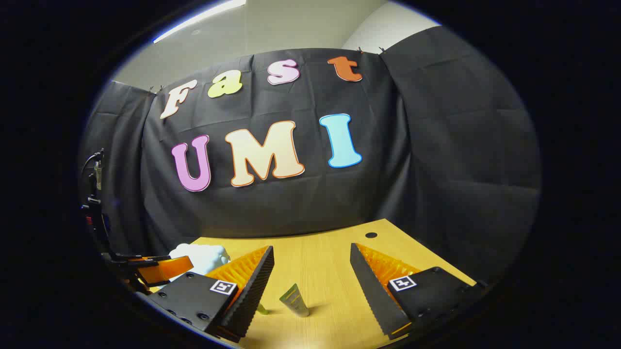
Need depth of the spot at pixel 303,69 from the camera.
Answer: Approximately 26.1 in.
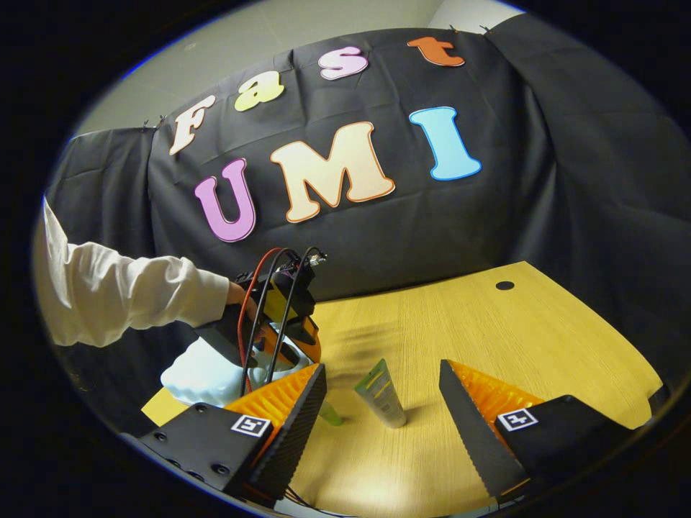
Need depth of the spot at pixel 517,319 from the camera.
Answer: Approximately 15.3 in.
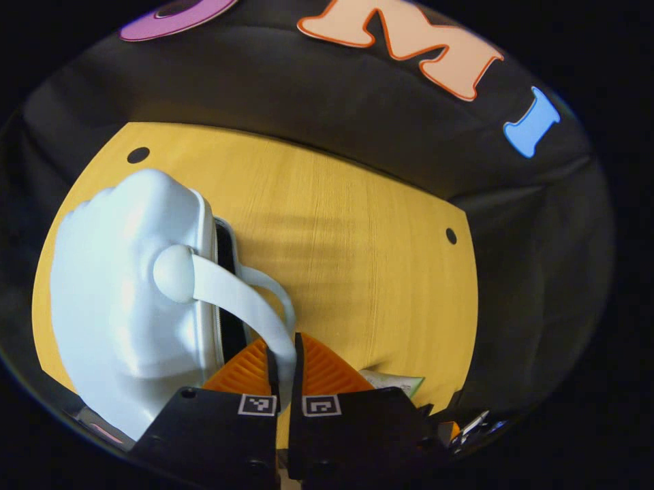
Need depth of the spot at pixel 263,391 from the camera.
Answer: Approximately 2.9 in.
